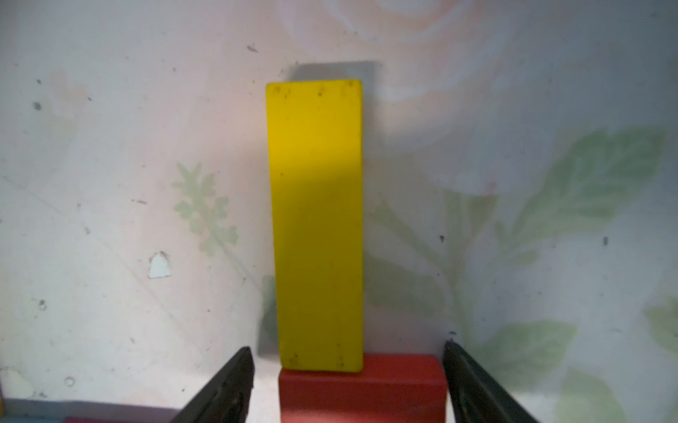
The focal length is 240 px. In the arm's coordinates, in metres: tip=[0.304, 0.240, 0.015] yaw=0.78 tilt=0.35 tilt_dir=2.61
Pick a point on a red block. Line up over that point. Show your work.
Red block: pixel (396, 391)
Where the gripper would land: (341, 352)
Error right in the image ≈ 0.021 m
Error up in the image ≈ -0.005 m
Image right, in the arm's axes = (cos(yaw), sin(yaw)) = (cos(0.78), sin(0.78)) = (0.711, 0.703)
Image up, in the arm's axes = (-sin(yaw), cos(yaw)) = (-0.703, 0.711)
Move = error right · image right + error up · image up = 0.021 · (0.711, 0.703) + (-0.005) · (-0.703, 0.711) = (0.018, 0.011) m
Target = tip + move = (0.304, 0.240) + (0.018, 0.011) = (0.322, 0.251) m
Distance to move = √(0.018² + 0.011²) = 0.021 m
Lined up to begin with (within 0.02 m)? 0.021 ≥ 0.02, so no
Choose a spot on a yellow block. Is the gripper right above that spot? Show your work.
Yellow block: pixel (314, 112)
Where the gripper would land: (341, 352)
Error right in the image ≈ -0.007 m
Error up in the image ≈ 0.083 m
Image right, in the arm's axes = (cos(yaw), sin(yaw)) = (cos(0.78), sin(0.78)) = (0.711, 0.703)
Image up, in the arm's axes = (-sin(yaw), cos(yaw)) = (-0.703, 0.711)
Move = error right · image right + error up · image up = -0.007 · (0.711, 0.703) + 0.083 · (-0.703, 0.711) = (-0.063, 0.054) m
Target = tip + move = (0.304, 0.240) + (-0.063, 0.054) = (0.241, 0.294) m
Distance to move = √((-0.063)² + 0.054²) = 0.083 m
Lined up (within 0.02 m)? 0.083 ≥ 0.02, so no
